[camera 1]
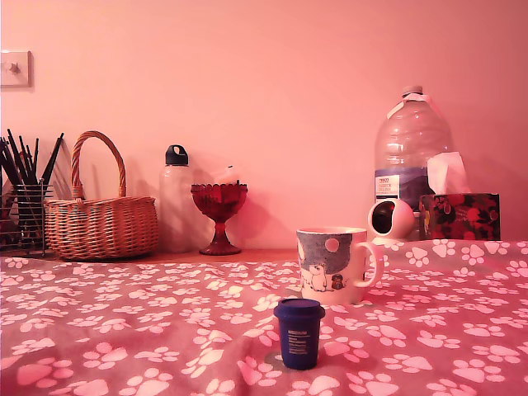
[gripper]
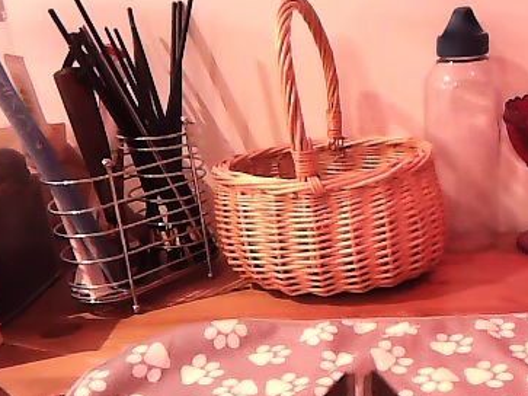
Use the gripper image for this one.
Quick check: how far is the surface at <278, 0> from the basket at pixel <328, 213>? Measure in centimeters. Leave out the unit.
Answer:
24.2
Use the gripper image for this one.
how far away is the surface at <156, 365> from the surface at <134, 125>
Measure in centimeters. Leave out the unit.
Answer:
23.2
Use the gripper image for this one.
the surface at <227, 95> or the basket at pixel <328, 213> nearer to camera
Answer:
basket at pixel <328, 213>
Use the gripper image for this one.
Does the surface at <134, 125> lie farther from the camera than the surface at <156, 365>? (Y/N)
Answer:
Y.
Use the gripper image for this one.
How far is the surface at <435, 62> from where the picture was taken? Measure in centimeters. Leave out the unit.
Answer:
63.0
